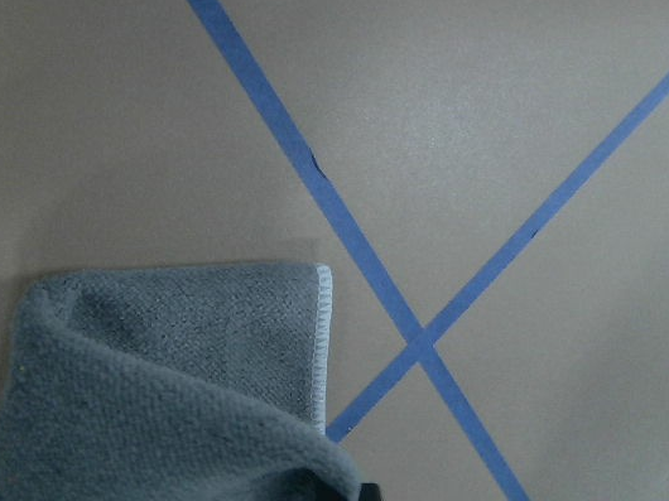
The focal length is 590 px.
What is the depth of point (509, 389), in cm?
29.3
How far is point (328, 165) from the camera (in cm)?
23.9
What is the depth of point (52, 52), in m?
0.190
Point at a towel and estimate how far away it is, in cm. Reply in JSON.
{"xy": [162, 384], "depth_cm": 18.3}
